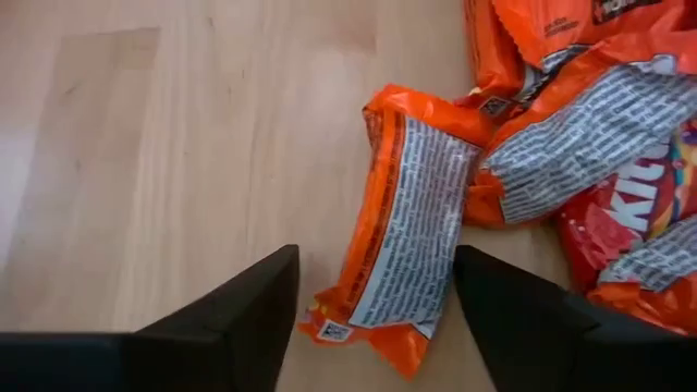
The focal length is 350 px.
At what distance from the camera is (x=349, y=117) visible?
12.9cm

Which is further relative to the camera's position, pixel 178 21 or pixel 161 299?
pixel 178 21

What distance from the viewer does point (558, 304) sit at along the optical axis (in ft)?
0.220

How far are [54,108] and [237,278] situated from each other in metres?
0.138

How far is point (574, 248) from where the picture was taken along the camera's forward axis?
0.325ft

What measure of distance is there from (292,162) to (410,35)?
67 millimetres

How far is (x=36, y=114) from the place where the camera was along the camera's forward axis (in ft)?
0.496

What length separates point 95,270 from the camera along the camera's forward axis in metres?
0.127

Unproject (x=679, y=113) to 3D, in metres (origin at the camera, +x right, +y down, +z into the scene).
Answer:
(0.079, -0.021, 0.085)

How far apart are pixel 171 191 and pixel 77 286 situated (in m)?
0.047

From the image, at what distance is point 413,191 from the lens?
9.6cm

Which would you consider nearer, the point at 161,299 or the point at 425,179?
the point at 425,179

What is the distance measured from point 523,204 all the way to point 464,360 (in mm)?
48

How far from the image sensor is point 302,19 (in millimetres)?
145

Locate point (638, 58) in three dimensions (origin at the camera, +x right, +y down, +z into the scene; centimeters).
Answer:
(7.3, -3.6, 8.8)

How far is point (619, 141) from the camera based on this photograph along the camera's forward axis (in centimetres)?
8.7

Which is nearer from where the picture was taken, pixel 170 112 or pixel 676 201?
pixel 676 201
